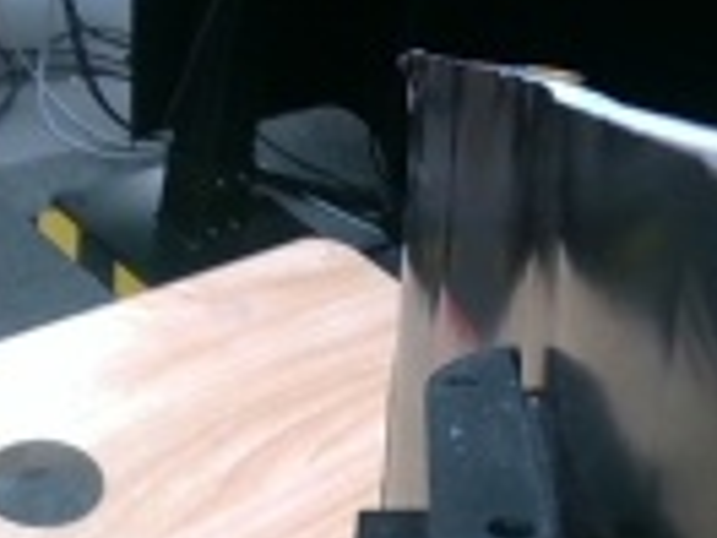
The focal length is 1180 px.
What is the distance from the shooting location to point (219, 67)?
1582 mm

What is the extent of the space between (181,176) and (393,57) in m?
0.35

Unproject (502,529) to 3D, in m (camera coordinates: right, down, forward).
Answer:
(0.011, 0.020, 0.087)

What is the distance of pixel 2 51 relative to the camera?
1.98 metres

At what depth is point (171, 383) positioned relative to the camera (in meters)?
0.55

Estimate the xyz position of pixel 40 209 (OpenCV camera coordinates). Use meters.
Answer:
(-0.451, -0.081, 1.732)

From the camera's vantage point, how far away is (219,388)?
1.825 ft

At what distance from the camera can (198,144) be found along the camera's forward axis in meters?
1.64

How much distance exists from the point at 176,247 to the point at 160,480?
1216 mm

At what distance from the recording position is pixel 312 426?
0.55 metres

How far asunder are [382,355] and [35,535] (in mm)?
210

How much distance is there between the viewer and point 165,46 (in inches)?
63.42

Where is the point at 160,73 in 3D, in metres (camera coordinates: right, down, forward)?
(-0.262, -0.258, 1.631)

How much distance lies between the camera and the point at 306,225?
1.76 metres

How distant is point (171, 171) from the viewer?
1692 millimetres
